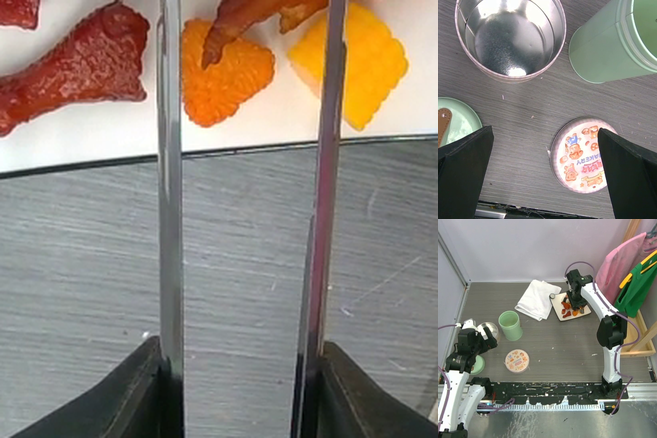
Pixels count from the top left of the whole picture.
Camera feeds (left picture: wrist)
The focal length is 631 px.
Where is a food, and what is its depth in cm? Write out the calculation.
Position in the image: (229, 72)
Opposite edges: (183, 73), (272, 73)
Size in the image = 272 - 183 = 89 px
Real size ≈ 3.0 cm
Distance = focal length × real size / size in the image = 631 × 3.0 / 89 = 21.3 cm
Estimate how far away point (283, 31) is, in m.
0.210
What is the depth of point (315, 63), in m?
0.201
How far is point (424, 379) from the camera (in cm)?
33.5
